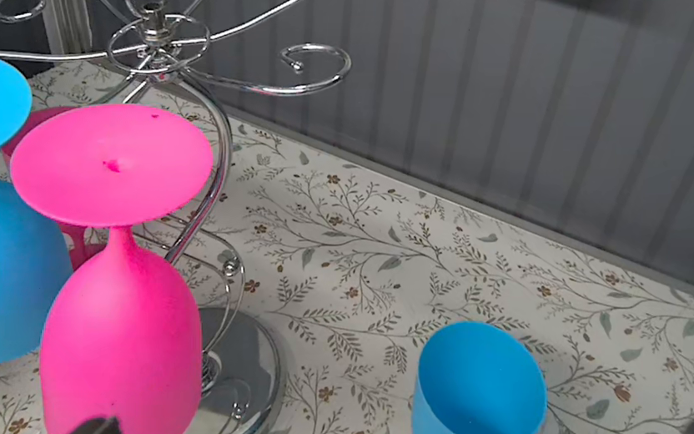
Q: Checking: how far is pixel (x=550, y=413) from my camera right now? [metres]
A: around 0.541 m
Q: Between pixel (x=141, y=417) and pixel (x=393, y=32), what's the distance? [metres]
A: around 0.518 m
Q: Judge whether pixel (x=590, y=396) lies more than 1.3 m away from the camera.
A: no
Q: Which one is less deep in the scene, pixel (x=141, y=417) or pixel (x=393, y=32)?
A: pixel (x=141, y=417)
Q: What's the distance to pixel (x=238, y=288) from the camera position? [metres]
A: around 0.626 m
